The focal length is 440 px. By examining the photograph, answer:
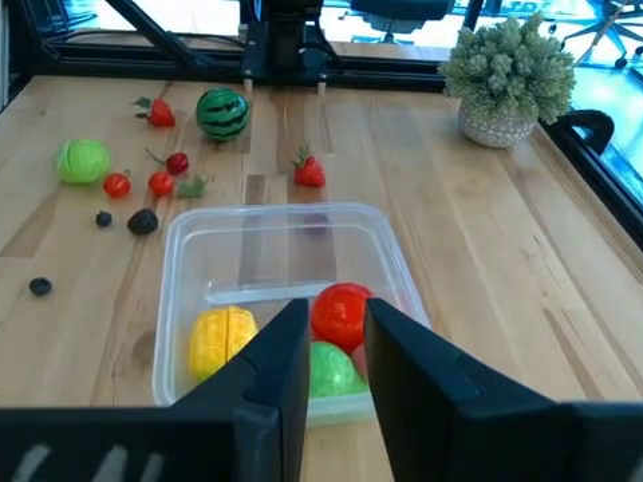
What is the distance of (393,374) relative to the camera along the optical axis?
0.08 metres

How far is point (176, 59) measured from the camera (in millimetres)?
584

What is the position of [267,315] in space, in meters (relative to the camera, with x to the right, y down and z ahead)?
(-0.043, 0.058, 0.341)

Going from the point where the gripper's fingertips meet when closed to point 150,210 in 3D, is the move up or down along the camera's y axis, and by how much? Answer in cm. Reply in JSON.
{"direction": "up", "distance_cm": 4.6}

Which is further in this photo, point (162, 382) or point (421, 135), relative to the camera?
point (421, 135)

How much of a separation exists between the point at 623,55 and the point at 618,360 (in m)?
4.17

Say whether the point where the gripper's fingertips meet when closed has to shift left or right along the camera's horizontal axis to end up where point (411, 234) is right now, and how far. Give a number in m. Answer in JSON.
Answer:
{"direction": "right", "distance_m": 0.082}

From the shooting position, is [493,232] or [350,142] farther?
[350,142]

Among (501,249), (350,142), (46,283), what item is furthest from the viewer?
(350,142)

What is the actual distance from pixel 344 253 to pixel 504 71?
277 millimetres

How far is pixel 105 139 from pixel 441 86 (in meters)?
0.47

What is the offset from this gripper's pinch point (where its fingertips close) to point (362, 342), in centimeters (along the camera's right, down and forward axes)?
(2.3, 5.0, 19.2)

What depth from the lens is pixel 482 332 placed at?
35.7 centimetres

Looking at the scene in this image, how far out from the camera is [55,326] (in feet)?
1.01

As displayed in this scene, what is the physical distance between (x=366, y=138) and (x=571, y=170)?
0.25 meters

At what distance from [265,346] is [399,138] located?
511mm

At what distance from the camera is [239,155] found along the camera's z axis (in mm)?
489

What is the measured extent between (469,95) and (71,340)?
47.9cm

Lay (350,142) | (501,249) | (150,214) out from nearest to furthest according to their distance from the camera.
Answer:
(150,214) → (501,249) → (350,142)

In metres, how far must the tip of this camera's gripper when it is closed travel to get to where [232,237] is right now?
0.24

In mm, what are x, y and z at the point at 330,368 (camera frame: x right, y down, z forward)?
(5, 79, 268)

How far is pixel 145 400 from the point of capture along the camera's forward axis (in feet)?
0.92

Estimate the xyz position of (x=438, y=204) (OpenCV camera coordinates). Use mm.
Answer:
(124, -39, 470)

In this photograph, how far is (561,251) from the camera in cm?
43.8

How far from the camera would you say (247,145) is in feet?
1.66

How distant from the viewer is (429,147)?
1.795ft

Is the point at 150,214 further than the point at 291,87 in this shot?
No
